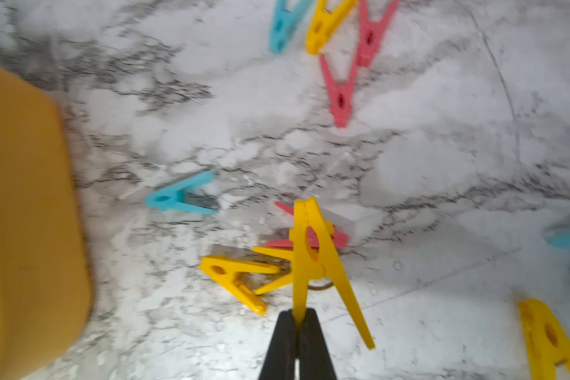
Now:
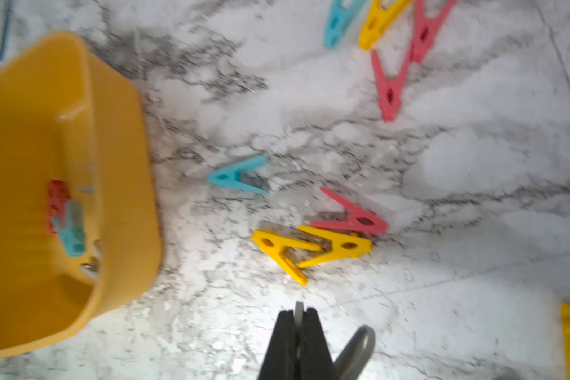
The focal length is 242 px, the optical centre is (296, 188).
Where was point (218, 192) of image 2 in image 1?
[159, 216]
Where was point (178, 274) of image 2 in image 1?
[113, 318]
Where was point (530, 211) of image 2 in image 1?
[482, 210]
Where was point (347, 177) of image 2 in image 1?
[303, 189]
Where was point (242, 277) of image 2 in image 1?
[192, 313]
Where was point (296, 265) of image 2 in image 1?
[253, 292]
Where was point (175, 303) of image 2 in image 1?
[111, 354]
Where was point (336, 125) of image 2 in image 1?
[288, 133]
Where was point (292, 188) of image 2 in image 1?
[244, 205]
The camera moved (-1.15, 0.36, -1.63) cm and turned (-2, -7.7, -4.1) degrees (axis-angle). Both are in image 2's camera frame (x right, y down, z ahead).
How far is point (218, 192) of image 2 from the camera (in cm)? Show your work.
Same point in image 1: (159, 216)
Lens distortion: small
Corrected for the turn = (159, 216) rotated by (2, 7.7, 4.1) degrees = (198, 198)
Parallax in x = 198 - 218 = -20 px
Pixels from centre = 198 - 296 = -98 px
Depth = (focal length * move right - pixels from centre * move ahead) / parallax = (242 * (-1.15) - (-98) * (-1.63)) / (-20) = (-278.3 - 159.74) / (-20) = -438.04 / (-20) = 21.9 cm
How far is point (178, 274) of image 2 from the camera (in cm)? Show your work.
Same point in image 1: (113, 318)
Lens distortion: small, but non-square pixels can throw off triangulation
Depth ≈ 22.4 cm
